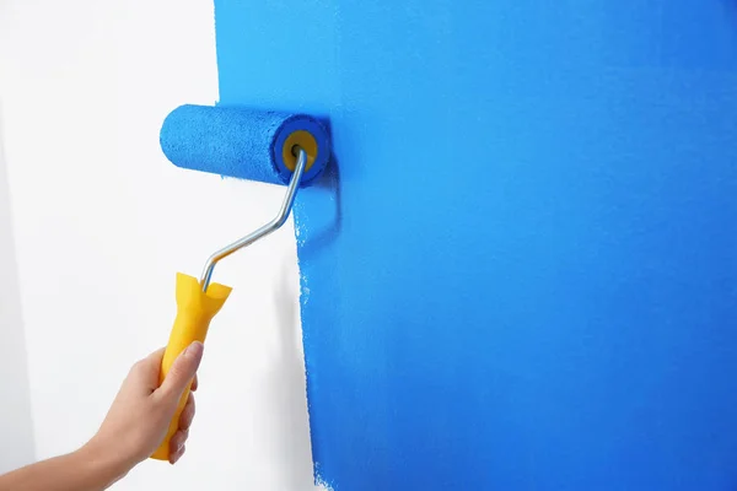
Measured from the camera, the yellow plastic handle is 4 ft away.
The estimated depth of the blue roller sleeve from the camera is 4 ft.
Of the paint roller and point x=736, y=226, the one farther from the camera is the paint roller.
